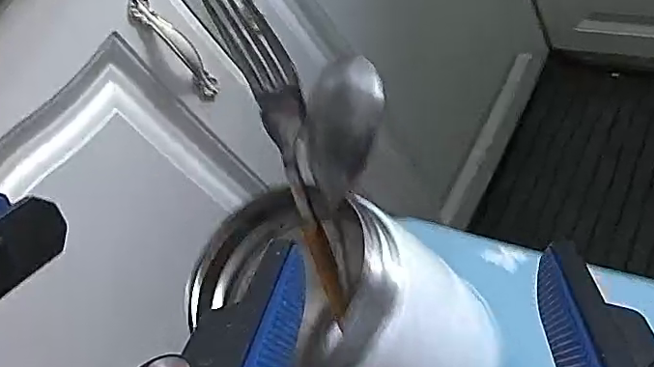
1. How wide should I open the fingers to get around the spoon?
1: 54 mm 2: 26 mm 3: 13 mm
2
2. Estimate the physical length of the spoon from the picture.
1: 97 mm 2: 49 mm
2
